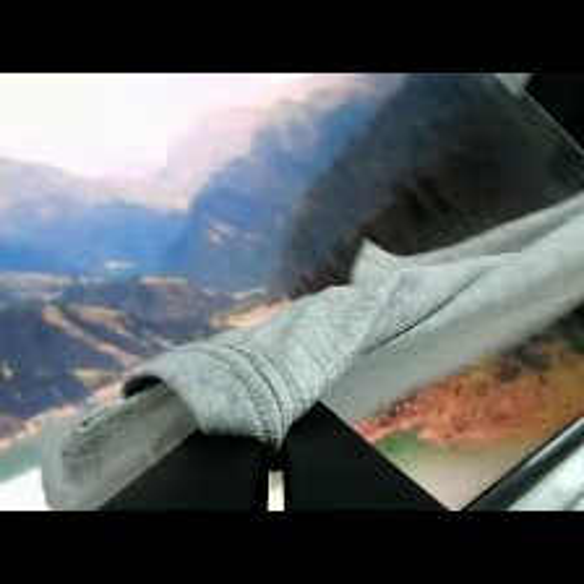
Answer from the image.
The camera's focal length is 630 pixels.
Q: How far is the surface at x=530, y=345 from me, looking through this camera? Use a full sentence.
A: In camera coordinates, the surface at x=530, y=345 has a depth of 86.9 cm.
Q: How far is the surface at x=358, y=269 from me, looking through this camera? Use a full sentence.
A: In camera coordinates, the surface at x=358, y=269 has a depth of 85.5 cm.
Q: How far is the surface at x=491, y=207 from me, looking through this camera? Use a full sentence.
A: In camera coordinates, the surface at x=491, y=207 has a depth of 100.2 cm.
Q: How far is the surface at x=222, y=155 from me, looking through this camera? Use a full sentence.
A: In camera coordinates, the surface at x=222, y=155 has a depth of 88.9 cm.
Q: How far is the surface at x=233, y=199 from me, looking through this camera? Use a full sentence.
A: In camera coordinates, the surface at x=233, y=199 has a depth of 85.4 cm.
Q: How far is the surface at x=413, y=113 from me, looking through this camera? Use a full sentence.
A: In camera coordinates, the surface at x=413, y=113 has a depth of 106.8 cm.
